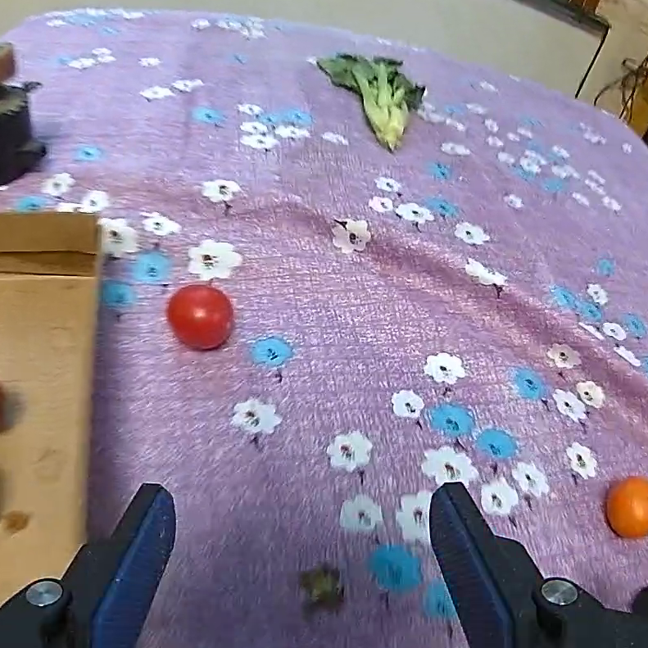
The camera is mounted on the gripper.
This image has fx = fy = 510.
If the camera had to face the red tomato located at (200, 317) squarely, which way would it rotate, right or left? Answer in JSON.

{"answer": "left"}

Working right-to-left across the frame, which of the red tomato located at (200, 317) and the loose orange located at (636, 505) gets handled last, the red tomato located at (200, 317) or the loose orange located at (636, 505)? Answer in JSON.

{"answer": "the red tomato"}

